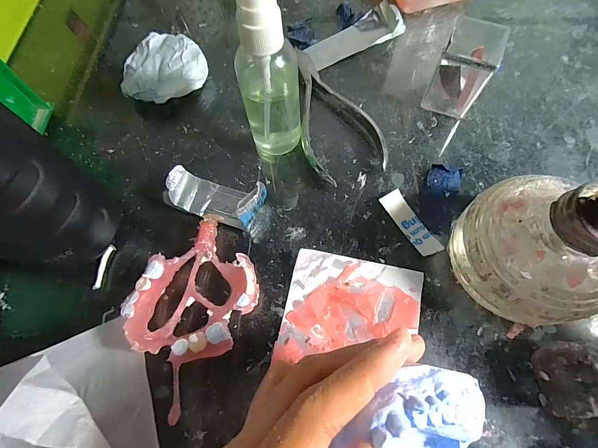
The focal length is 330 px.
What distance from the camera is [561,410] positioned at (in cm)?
15.2

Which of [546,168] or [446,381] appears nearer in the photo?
[446,381]

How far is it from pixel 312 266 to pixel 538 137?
0.18m

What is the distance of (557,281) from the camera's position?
0.486 ft

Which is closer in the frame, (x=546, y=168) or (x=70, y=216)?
(x=70, y=216)

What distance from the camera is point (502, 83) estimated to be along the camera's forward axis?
9.88 inches

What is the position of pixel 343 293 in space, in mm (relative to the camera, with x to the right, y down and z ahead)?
(26, 41, 192)

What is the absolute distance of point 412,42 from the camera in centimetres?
26.9

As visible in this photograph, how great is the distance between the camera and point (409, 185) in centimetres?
22.1

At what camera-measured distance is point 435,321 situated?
0.19 m

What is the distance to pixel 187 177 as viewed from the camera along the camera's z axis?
0.724ft

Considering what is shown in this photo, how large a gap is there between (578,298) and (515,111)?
0.500 ft

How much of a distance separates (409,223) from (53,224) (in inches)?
7.88

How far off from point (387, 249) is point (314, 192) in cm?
6.2

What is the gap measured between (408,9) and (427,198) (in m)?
0.17

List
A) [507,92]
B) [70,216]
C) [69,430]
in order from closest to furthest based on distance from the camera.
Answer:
[69,430] → [70,216] → [507,92]

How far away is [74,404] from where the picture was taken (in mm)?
154

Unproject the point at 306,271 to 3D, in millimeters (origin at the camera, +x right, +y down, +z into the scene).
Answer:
(4, 29, 199)

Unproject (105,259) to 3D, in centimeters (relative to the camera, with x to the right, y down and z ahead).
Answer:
(-12.3, 2.2, 20.8)

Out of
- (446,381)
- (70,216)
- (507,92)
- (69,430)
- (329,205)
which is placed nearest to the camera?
(446,381)

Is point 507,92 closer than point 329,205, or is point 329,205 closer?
point 329,205

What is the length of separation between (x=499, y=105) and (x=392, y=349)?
22.1 cm

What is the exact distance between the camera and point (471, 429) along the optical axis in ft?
0.38
